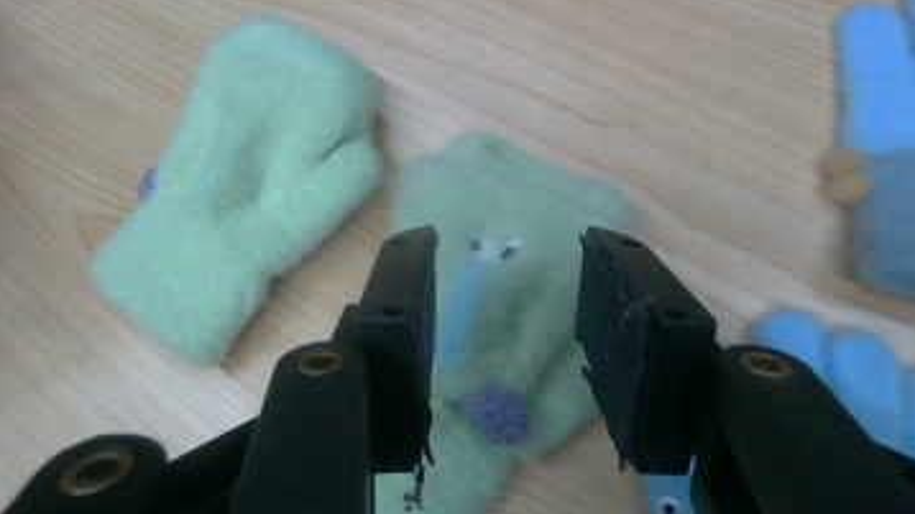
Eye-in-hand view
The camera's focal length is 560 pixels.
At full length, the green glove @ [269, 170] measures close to 4 in.
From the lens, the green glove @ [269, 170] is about 7 in away.
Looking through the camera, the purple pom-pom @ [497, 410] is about 6 in away.
